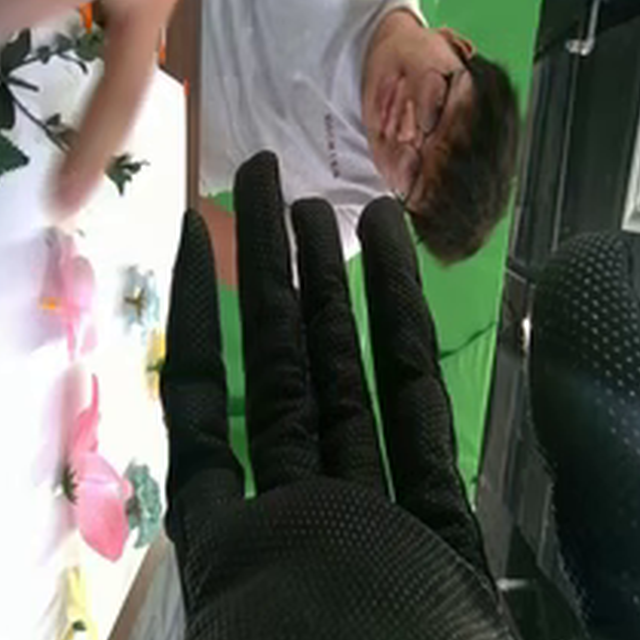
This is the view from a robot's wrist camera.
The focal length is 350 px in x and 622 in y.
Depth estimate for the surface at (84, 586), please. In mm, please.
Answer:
271
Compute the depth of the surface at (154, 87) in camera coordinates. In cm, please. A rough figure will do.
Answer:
35
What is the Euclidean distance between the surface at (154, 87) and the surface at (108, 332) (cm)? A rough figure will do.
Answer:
15
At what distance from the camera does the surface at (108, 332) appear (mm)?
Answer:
294
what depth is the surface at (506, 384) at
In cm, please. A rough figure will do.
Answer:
258
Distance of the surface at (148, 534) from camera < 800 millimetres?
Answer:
Yes.
